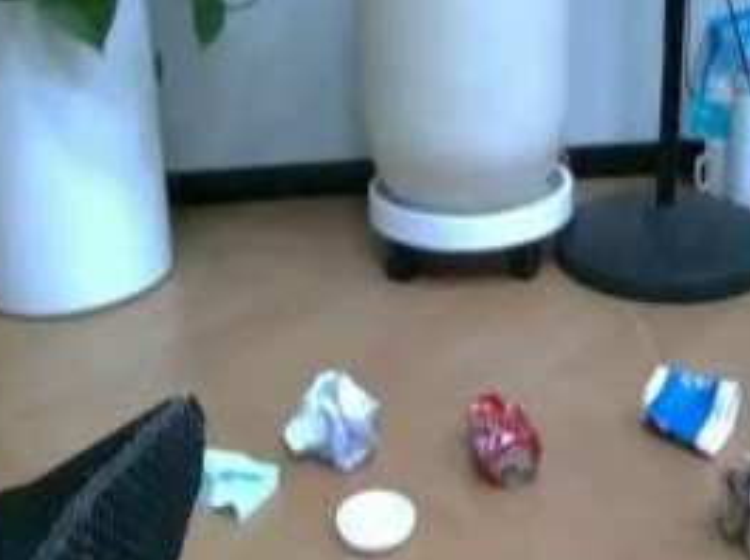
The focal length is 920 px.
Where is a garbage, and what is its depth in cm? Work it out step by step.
Position in the image: (335, 425)
Edges: (300, 401), (376, 446)
Apparent span = √((376 - 300)² + (446 - 401)²) = 88 px
Real span ≈ 11.3 cm
Distance from the camera = focal length × real span / apparent span = 920 × 11.3 / 88 = 118.1 cm
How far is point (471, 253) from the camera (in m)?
1.766
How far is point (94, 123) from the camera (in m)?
1.530
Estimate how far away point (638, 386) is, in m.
1.342
